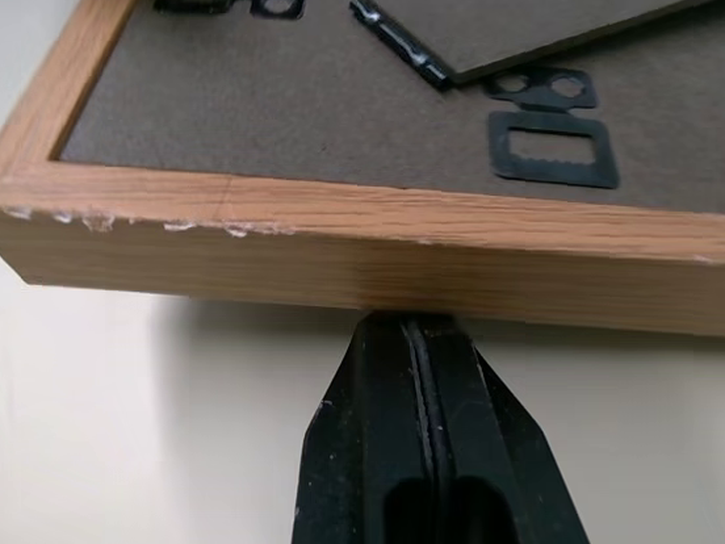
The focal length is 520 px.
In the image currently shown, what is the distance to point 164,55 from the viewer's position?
0.098 m

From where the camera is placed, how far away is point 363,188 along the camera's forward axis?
0.078 m

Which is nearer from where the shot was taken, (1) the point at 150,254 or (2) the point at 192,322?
(1) the point at 150,254

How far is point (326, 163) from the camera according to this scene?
8.7cm

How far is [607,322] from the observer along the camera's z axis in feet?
0.286

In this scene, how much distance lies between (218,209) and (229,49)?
4.5cm

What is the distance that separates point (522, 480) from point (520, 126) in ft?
0.213

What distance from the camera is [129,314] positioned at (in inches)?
4.48

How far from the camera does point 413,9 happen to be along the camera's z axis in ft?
0.350

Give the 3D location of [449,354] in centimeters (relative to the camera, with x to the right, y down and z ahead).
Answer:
(1.2, 1.1, 7.1)

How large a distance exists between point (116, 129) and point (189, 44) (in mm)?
26

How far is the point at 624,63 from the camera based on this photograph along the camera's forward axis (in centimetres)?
11.0

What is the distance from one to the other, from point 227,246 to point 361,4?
0.066 meters

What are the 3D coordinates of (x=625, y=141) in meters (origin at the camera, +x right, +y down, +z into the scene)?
(0.050, -0.025, 0.099)

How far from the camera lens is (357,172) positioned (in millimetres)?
86

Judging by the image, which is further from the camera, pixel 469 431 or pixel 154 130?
pixel 154 130

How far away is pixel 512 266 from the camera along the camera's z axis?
0.077 m

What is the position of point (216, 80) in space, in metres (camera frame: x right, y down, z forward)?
(-0.028, -0.036, 0.097)

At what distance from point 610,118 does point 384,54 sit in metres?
0.047

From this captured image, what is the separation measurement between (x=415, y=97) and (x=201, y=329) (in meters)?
0.065
